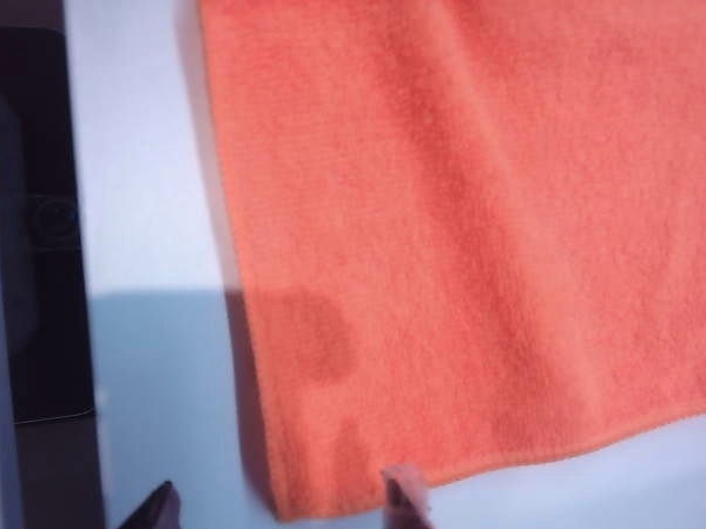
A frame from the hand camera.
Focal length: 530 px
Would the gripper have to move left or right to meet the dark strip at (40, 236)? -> left
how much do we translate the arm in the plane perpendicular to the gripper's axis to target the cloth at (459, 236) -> right: 1.8 inches, up: 0.2 inches
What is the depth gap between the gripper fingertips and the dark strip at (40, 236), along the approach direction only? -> 3.0 inches
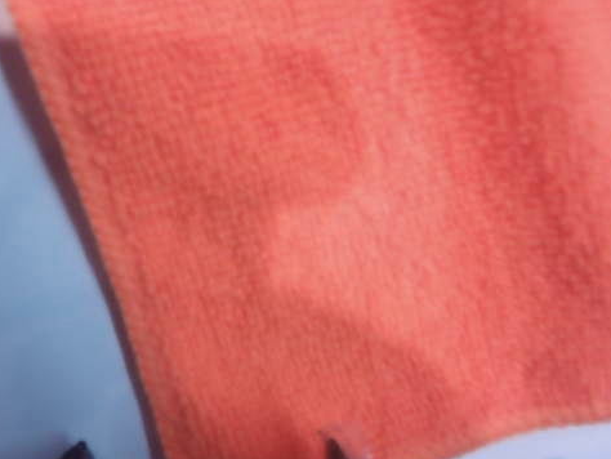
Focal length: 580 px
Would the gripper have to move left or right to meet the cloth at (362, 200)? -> right
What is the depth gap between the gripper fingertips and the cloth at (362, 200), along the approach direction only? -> 1.2 inches
